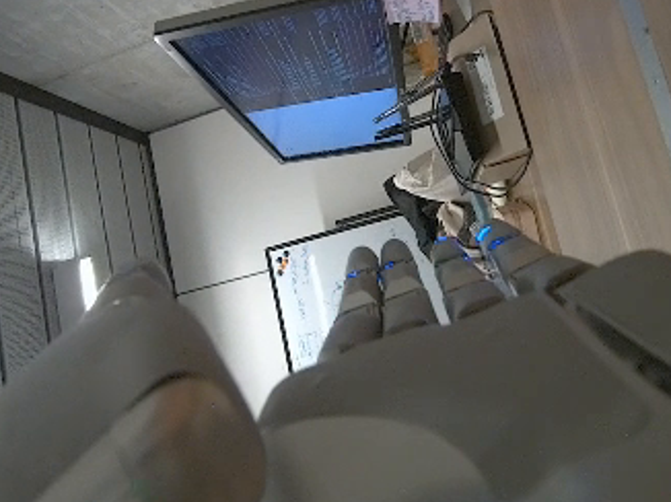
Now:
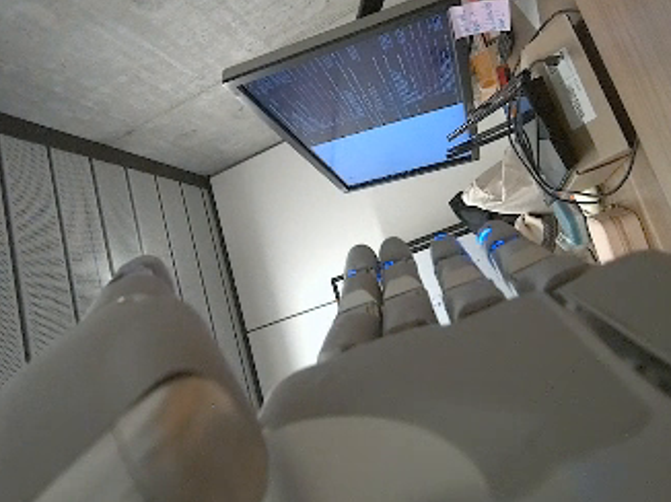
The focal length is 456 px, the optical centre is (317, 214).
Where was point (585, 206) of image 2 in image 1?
[494, 199]
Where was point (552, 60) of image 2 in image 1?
[472, 57]
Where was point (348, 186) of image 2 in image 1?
[284, 157]
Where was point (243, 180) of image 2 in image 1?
[184, 140]
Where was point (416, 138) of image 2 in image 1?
[349, 117]
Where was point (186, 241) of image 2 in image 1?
[118, 200]
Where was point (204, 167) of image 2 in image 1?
[144, 123]
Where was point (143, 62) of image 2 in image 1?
[79, 2]
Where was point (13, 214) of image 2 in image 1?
out of view
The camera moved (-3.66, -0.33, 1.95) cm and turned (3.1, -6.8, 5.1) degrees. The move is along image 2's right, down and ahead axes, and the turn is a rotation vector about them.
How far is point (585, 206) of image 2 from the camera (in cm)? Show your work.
In image 1: (494, 199)
Lens distortion: small
With the camera's turn undone = (494, 199) rotated by (-3.1, 6.8, -5.1) degrees = (558, 205)
Shift in x = 558 − 585 = -27 px
Pixels from centre = 558 − 317 = 241 px
Depth = (focal length × move right − pixels from centre × move ahead) ÷ shift = (456 × (-3.66) − 241 × 1.95) ÷ (-27) = (-1668.96 − 469.95) ÷ (-27) = -2138.91 ÷ (-27) = 79.2 cm
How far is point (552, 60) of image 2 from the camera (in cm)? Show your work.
In image 1: (472, 57)
Lens distortion: small, but non-square pixels can throw off triangulation
Estimated depth ≈ 57.9 cm
